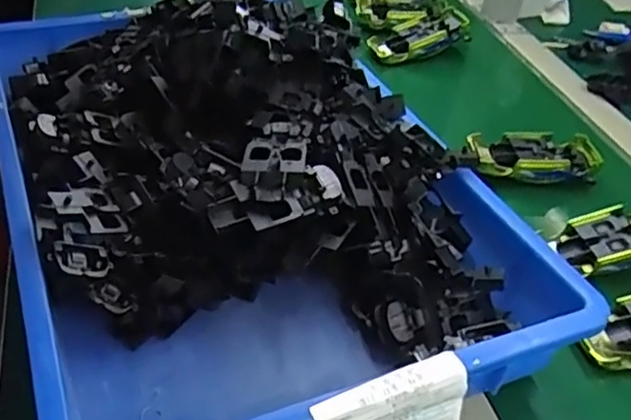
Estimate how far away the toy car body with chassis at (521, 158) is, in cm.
66.8
